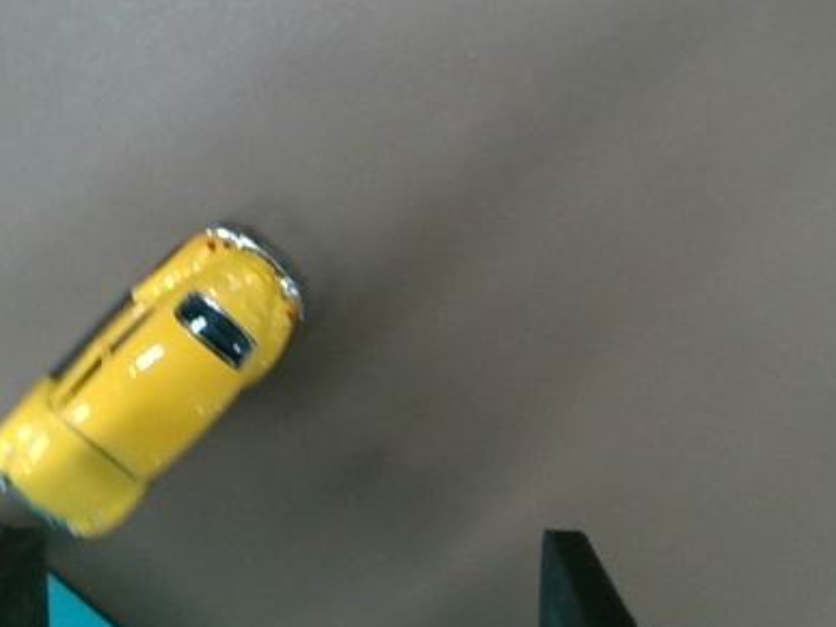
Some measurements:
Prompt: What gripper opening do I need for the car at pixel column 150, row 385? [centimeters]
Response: 4.4 cm

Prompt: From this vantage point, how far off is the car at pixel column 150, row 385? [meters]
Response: 0.236 m

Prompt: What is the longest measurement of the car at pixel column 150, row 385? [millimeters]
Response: 101 mm

